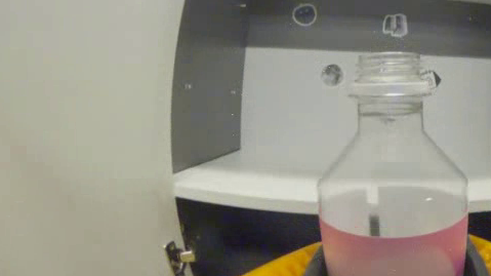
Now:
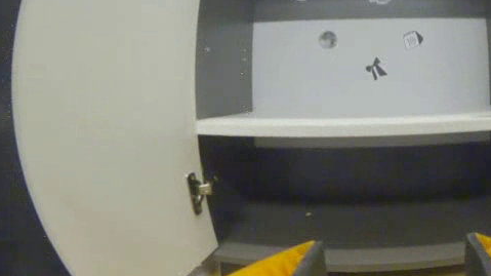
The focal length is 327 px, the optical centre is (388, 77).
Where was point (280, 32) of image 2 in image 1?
[276, 61]
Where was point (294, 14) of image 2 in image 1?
[294, 41]
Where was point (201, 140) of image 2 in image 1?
[180, 203]
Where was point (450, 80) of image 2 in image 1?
[468, 131]
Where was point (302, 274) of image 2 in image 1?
on the gripper
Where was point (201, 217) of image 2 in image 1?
out of view
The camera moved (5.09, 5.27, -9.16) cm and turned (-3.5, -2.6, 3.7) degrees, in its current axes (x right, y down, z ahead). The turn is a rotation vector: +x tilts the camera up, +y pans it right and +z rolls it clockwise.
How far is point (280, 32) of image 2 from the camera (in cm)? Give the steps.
Match in image 1: (276, 61)
Lens distortion: too large to triangulate
Depth by eye: about 67.3 cm
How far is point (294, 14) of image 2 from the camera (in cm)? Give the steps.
Match in image 1: (294, 41)
Lens distortion: too large to triangulate
Depth by eye: about 67.7 cm
